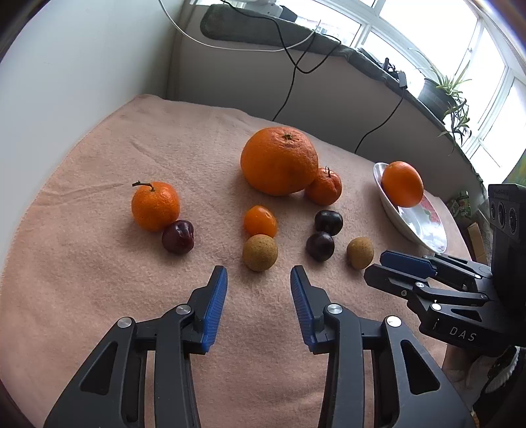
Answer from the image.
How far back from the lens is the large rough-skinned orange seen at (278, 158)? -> 16.3 centimeters
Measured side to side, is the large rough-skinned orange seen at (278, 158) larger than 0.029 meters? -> yes
